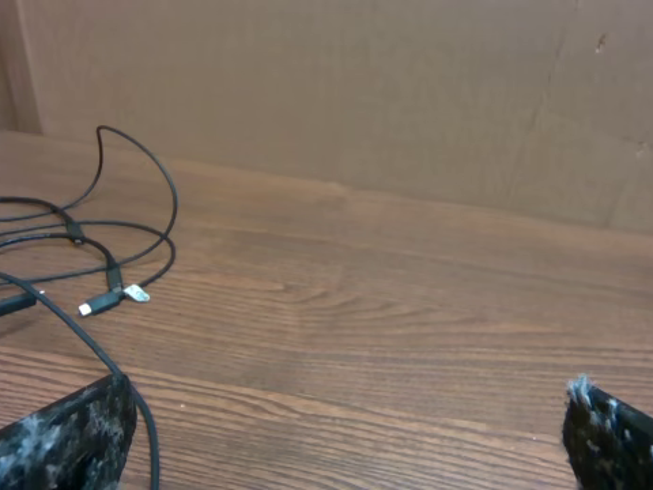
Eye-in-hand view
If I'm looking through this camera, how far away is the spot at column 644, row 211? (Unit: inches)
22.5
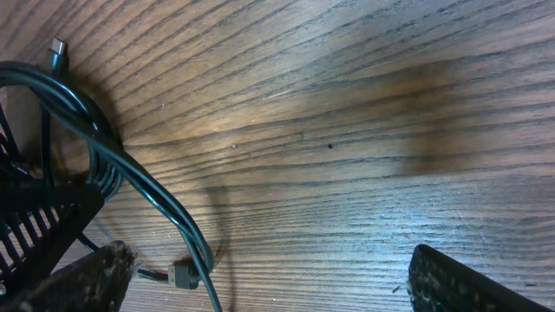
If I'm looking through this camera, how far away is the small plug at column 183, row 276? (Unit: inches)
7.2
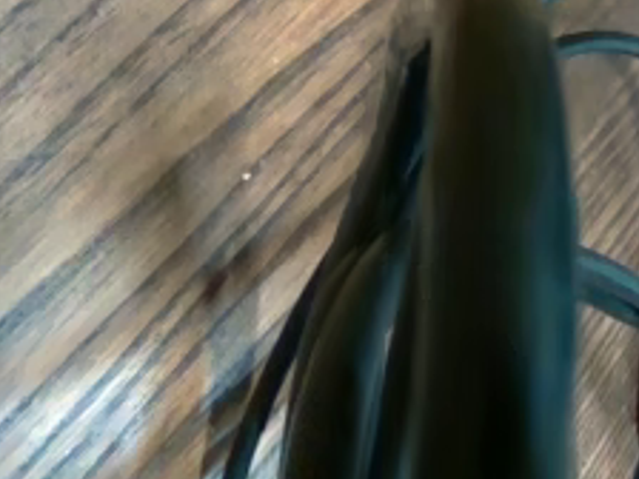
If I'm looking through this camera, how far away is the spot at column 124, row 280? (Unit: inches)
5.0
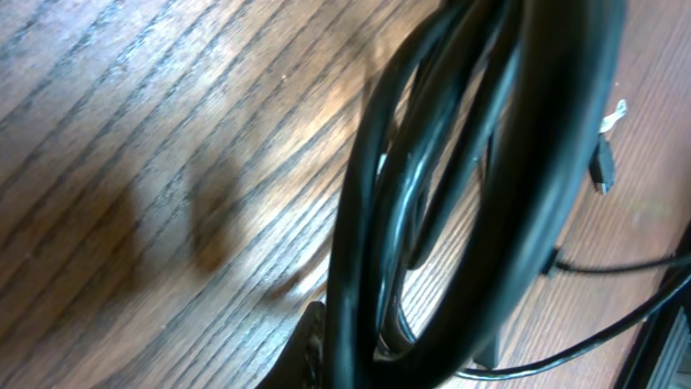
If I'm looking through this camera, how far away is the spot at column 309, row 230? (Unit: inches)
5.0
